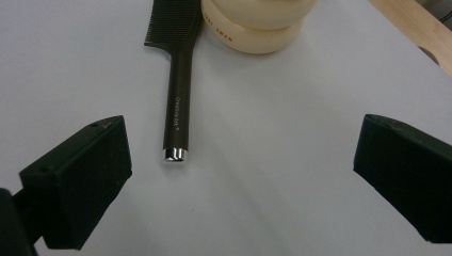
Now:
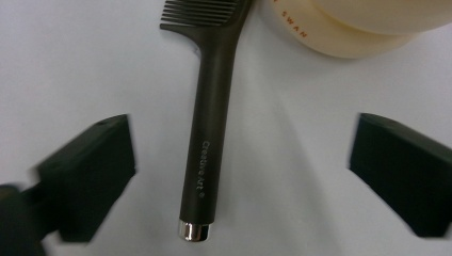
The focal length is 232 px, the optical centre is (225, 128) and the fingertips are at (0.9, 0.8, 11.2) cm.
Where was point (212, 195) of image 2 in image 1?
[185, 130]
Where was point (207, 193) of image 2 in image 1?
[181, 128]
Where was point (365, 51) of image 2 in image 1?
[269, 45]
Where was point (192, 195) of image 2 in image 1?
[171, 130]
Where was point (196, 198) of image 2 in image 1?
[174, 131]
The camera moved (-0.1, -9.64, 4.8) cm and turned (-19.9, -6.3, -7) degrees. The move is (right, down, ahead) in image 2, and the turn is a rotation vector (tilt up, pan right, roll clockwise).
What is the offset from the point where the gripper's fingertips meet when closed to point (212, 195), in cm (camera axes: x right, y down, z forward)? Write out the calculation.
In image 1: (185, 130)
Lens distortion: small
Without the rotation = (185, 130) rotated by (19.9, 6.3, 7) degrees = (215, 43)
Shift in y = 43 - 195 = -152 px
Pixels from centre = 43 - 128 = -85 px
Depth = (focal length * move down - pixels from centre * move ahead) / shift = (232 * (-9.64) - (-85) * 4.8) / (-152) = (-2236.48 - (-408)) / (-152) = -1828.48 / (-152) = 12.0 cm
Right of the camera = (x - centre x) * depth / focal length = (212 - 225) * 12.0 / 232 = -0.7 cm
Down from the camera = (y - centre y) * depth / focal length = (195 - 128) * 12.0 / 232 = 3.5 cm
Offset = (right, down, depth) - fingertips = (-0.7, 3.5, 12.0) - (0.9, 0.8, 11.2) = (-1.6, 2.7, 0.8) cm
Between the fingers? no
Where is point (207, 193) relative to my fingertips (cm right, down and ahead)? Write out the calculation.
In image 1: (181, 128)
Lens distortion: small
Without the rotation = (181, 128) rotated by (19.9, 6.3, 7) degrees = (211, 41)
Shift in y = 41 - 193 = -152 px
Pixels from centre = 41 - 128 = -87 px
Depth = (focal length * move down - pixels from centre * move ahead) / shift = (232 * (-9.64) - (-87) * 4.8) / (-152) = (-2236.48 - (-417.6)) / (-152) = -1818.88 / (-152) = 12.0 cm
Right of the camera = (x - centre x) * depth / focal length = (207 - 225) * 12.0 / 232 = -0.9 cm
Down from the camera = (y - centre y) * depth / focal length = (193 - 128) * 12.0 / 232 = 3.4 cm
Offset = (right, down, depth) - fingertips = (-0.9, 3.4, 12.0) - (0.9, 0.8, 11.2) = (-1.8, 2.6, 0.8) cm
Between the fingers? no
